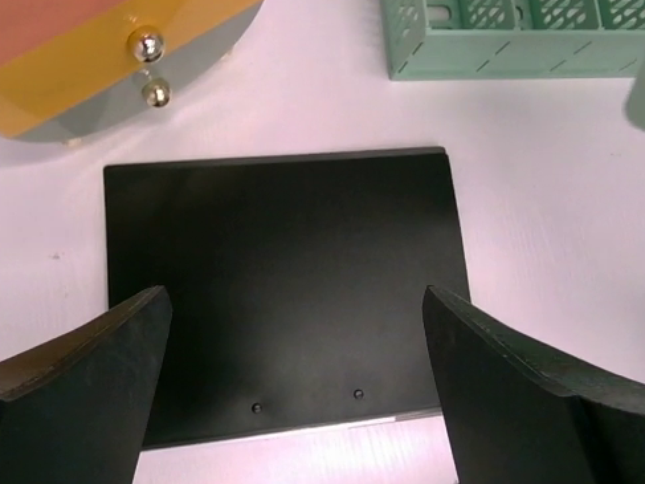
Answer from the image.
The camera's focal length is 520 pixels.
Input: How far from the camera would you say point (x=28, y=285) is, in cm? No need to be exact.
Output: 42 cm.
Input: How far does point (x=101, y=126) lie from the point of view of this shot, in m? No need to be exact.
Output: 0.41 m.
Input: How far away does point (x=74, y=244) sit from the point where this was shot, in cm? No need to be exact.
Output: 43 cm.
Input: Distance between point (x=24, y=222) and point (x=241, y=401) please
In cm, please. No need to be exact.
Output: 24 cm.
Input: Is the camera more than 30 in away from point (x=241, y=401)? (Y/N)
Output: N.
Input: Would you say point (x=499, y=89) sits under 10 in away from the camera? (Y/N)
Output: N.
